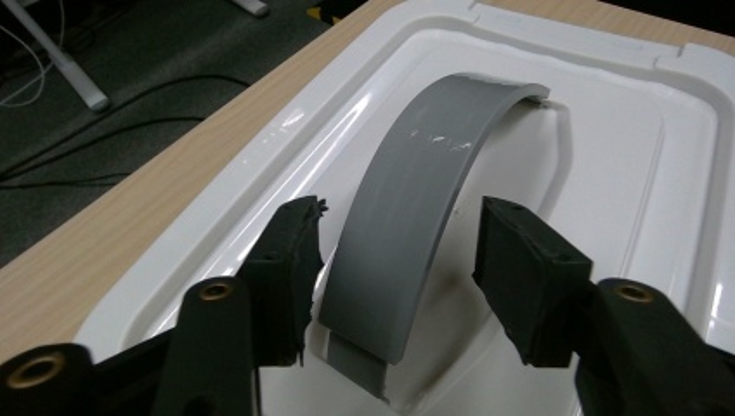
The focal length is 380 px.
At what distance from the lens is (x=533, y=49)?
315mm

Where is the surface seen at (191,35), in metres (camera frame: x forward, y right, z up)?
(1.623, -0.758, 0.747)

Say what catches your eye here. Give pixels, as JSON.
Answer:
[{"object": "grey handle", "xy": [416, 226]}]

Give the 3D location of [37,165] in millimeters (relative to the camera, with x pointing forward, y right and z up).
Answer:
(1279, -1130, 143)

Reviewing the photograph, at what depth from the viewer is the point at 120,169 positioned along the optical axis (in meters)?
1.231

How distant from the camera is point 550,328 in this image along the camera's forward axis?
0.075 metres

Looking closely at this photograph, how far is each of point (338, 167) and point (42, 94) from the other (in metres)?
1.825

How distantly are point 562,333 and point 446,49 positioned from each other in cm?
30.3

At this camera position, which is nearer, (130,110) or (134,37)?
(130,110)

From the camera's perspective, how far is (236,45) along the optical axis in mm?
1544

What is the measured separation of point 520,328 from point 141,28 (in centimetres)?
211.3

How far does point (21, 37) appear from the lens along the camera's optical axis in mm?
1509

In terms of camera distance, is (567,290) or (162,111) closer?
(567,290)

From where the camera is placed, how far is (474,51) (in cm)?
32.5

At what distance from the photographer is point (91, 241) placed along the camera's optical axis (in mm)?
297

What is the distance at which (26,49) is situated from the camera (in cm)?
157.0

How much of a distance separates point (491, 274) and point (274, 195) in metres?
0.188

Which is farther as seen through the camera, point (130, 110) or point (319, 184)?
point (130, 110)
